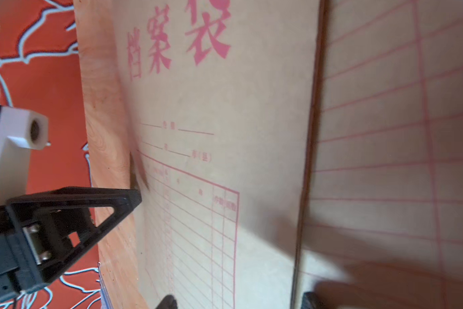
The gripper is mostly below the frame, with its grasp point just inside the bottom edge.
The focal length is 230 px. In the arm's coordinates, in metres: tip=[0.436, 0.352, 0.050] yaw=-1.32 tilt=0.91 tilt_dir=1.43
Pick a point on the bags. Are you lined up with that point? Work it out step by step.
Bags: at (294, 295)
Where the gripper would land if lowered vertically: (271, 288)
Offset right in the picture: about 0.012 m
Offset up in the picture: about 0.003 m
Picture right, in the arm's axes = (cos(yaw), sin(yaw)) = (cos(-1.32), sin(-1.32)) = (0.248, -0.969)
Picture up, in the arm's axes = (-sin(yaw), cos(yaw)) = (0.969, 0.248)
Move = offset right * picture right + offset up * picture up = 0.012 * (0.248, -0.969) + 0.003 * (0.969, 0.248) = (0.006, -0.011) m
New position = tip + move = (0.436, 0.352) + (0.006, -0.011) = (0.442, 0.341) m
Length of the move = sqrt(0.006^2 + (-0.011)^2) = 0.013 m
Lined up (within 0.02 m)? 0.013 < 0.02, so yes
